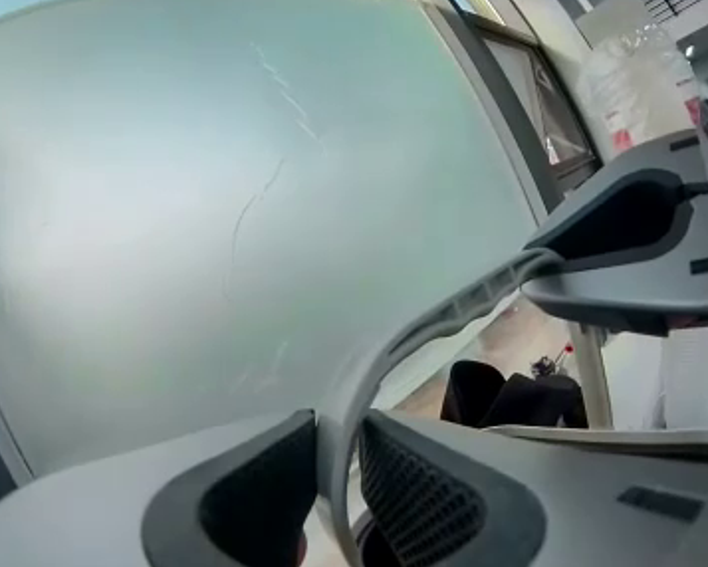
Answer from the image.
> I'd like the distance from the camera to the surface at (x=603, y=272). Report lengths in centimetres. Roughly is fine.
12 cm
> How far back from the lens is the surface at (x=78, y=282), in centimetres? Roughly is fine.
39 cm
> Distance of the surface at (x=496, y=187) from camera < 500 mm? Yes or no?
no
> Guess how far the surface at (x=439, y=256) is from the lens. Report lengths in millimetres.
789 mm
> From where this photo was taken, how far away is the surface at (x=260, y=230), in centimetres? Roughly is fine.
56 cm
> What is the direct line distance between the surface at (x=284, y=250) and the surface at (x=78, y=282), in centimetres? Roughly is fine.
39 cm
